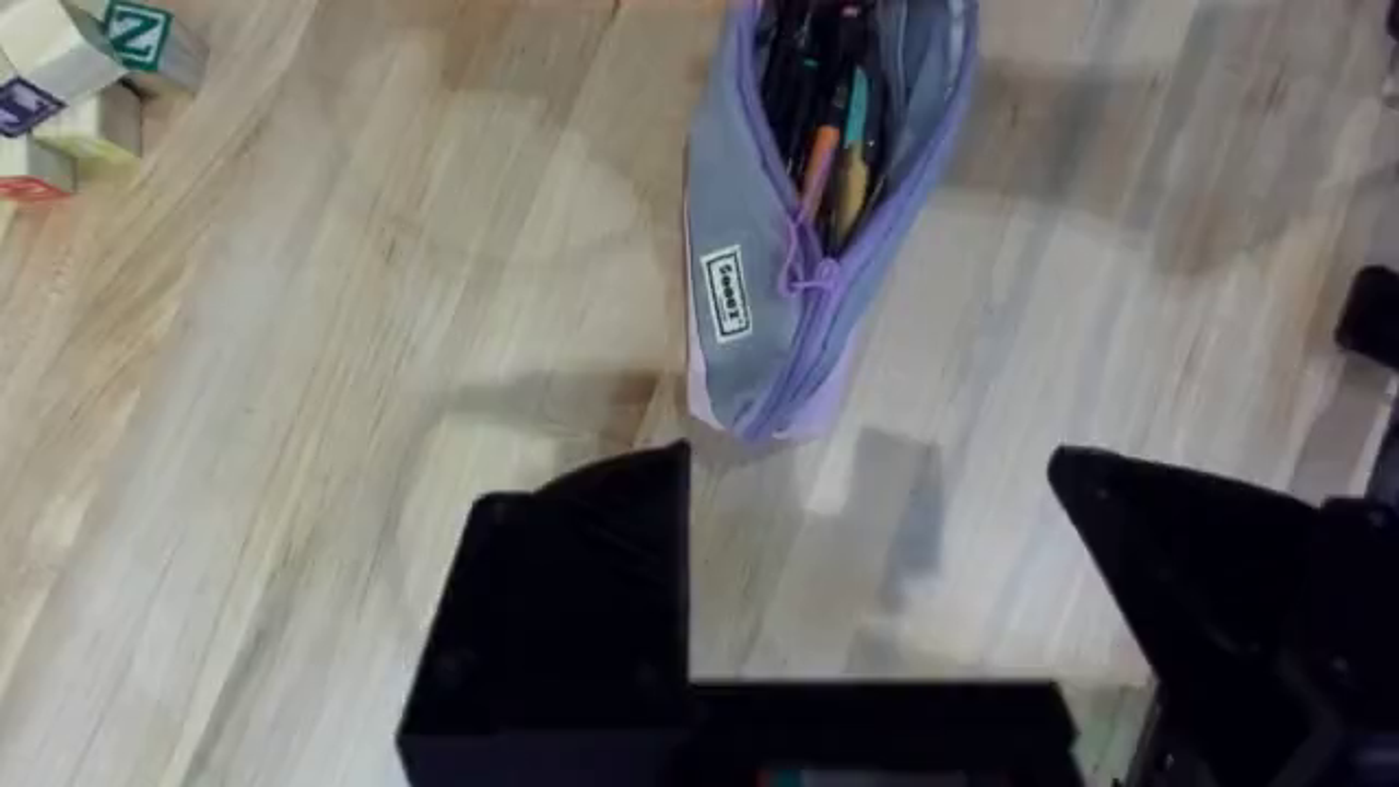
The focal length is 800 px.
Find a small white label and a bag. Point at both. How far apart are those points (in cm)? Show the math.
Small white label: pixel (722, 263), depth ~ 34.4 cm
Bag: pixel (779, 296), depth ~ 32.3 cm
Difference across the image ~ 2.8 cm
Depth difference = 34.4 - 32.3 = 2.1 cm
Total distance = sqrt(difference across the image**2 + depth difference**2) = sqrt(2.8**2 + 2.1**2) = 3.5 cm
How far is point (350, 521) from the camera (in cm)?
38.4
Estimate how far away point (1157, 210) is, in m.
0.41
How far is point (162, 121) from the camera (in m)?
0.39
